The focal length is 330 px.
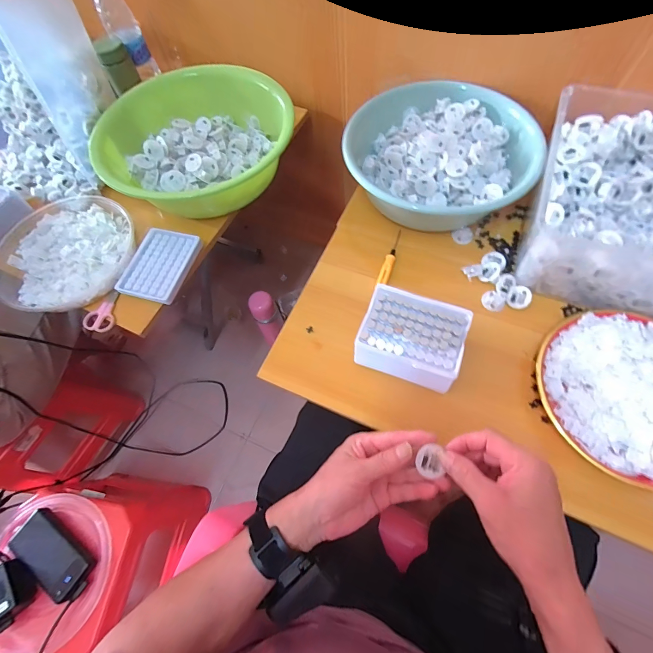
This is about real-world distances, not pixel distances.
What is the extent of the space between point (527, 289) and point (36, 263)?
0.771m

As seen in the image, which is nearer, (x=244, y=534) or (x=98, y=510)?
(x=244, y=534)

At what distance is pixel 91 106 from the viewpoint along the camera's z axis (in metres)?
0.554

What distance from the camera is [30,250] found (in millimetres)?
554

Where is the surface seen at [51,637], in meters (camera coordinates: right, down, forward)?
(-0.413, 0.467, 0.499)

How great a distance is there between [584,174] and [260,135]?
1.675ft

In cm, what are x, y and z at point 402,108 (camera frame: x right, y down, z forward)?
(13.0, -37.0, 56.6)

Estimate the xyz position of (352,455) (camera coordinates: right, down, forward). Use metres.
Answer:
(0.027, 0.135, 0.349)

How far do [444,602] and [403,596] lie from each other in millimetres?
56

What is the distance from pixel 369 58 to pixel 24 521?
0.995 m

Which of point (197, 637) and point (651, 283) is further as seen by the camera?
point (651, 283)

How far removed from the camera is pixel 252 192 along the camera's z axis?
1.884 ft

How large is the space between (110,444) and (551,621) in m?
0.974

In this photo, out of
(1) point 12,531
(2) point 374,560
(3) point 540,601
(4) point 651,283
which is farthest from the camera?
(1) point 12,531

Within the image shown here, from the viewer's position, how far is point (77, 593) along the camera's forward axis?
1.760 ft

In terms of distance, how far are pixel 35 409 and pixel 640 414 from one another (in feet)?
3.208

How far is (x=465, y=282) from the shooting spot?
51.7 cm

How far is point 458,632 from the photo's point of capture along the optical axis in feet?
1.419

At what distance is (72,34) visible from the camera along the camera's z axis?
18.77 inches

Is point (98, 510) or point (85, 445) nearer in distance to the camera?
point (98, 510)

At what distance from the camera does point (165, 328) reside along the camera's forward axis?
986mm

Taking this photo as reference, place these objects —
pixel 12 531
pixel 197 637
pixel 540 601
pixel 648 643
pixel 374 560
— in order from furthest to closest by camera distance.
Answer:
pixel 648 643 → pixel 12 531 → pixel 374 560 → pixel 197 637 → pixel 540 601

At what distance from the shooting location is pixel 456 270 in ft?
1.733
